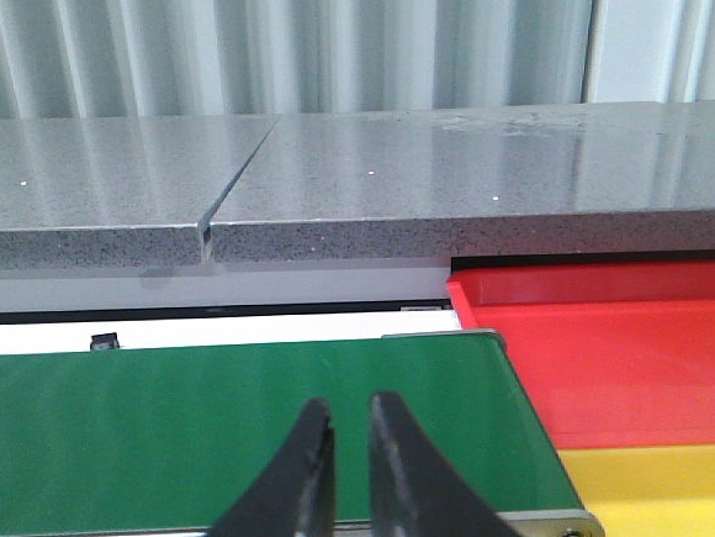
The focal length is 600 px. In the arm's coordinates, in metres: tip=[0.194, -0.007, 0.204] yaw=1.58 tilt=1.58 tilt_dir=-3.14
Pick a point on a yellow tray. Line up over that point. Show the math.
Yellow tray: at (666, 505)
Going straight down, the gripper lands at: (359, 441)
Gap right in the image ≈ 0.151 m
Gap up in the image ≈ 0.168 m (measured in the arm's xy plane; from this camera angle, the point appears below the landing spot)
Image right, in the arm's axes = (cos(yaw), sin(yaw)) = (cos(1.58), sin(1.58)) = (-0.009, 1.000)
Image up, in the arm's axes = (-sin(yaw), cos(yaw)) = (-1.000, -0.009)
Move = gap right * image right + gap up * image up = 0.151 * (-0.009, 1.000) + 0.168 * (-1.000, -0.009) = (-0.169, 0.149) m
Goal = tip + move = (0.194, -0.007) + (-0.169, 0.149) = (0.025, 0.142) m
Length of the move = sqrt((-0.169)^2 + 0.149^2) = 0.225 m
Lined up already (within 0.02 m)? 0.225 >= 0.02, so no
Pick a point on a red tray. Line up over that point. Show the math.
Red tray: at (623, 352)
Going straight down, the gripper lands at: (359, 441)
Gap right in the image ≈ 0.194 m
Gap up in the image ≈ 0.324 m
Image right, in the arm's axes = (cos(yaw), sin(yaw)) = (cos(1.58), sin(1.58)) = (-0.009, 1.000)
Image up, in the arm's axes = (-sin(yaw), cos(yaw)) = (-1.000, -0.009)
Move = gap right * image right + gap up * image up = 0.194 * (-0.009, 1.000) + 0.324 * (-1.000, -0.009) = (-0.326, 0.191) m
Goal = tip + move = (0.194, -0.007) + (-0.326, 0.191) = (-0.132, 0.184) m
Length of the move = sqrt((-0.326)^2 + 0.191^2) = 0.378 m
Lined up already (within 0.02 m)? 0.378 >= 0.02, so no
